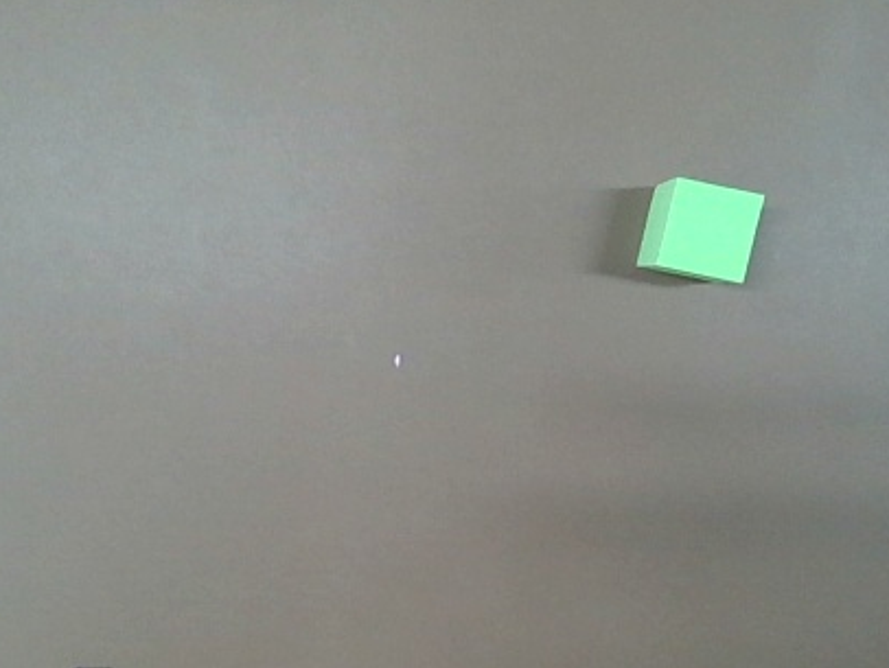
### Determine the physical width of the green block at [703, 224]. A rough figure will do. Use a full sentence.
The green block at [703, 224] is roughly 7 centimetres across.

